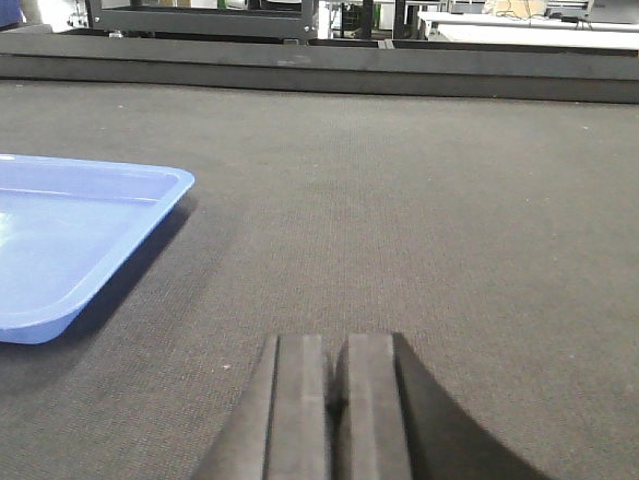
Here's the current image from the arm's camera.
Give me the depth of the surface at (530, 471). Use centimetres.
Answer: 7.1 centimetres
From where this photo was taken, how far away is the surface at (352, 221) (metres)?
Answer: 0.496 metres
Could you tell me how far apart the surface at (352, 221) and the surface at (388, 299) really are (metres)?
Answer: 0.129 metres
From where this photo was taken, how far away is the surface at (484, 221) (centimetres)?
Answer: 50.2 centimetres
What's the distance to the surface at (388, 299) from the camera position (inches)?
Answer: 15.1 inches
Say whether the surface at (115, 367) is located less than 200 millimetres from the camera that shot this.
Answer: Nope
